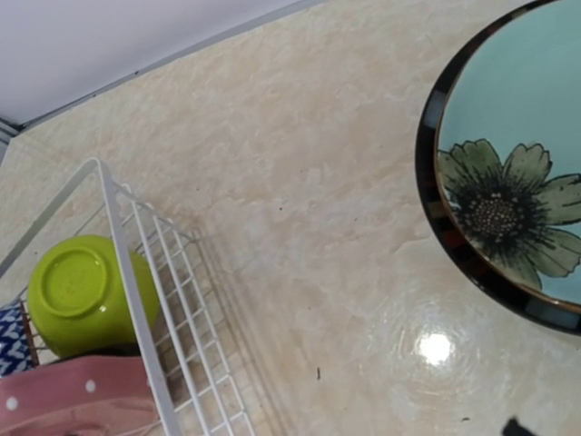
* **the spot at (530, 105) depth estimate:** 26.1 centimeters
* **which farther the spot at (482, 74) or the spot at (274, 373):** The spot at (274, 373)
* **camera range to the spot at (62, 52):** 62.2 centimeters
